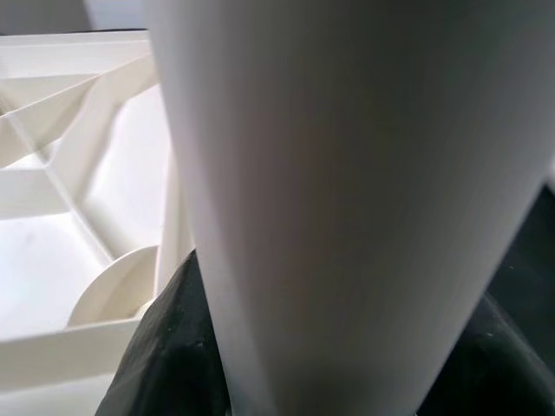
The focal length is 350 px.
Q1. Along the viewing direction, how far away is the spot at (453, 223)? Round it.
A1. 2 inches.

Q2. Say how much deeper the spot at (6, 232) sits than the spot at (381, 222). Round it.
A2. 7 inches.

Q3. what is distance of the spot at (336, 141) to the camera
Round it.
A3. 2 inches.

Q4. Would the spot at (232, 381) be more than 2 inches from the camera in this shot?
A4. Yes.

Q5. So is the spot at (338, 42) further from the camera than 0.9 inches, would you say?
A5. Yes.

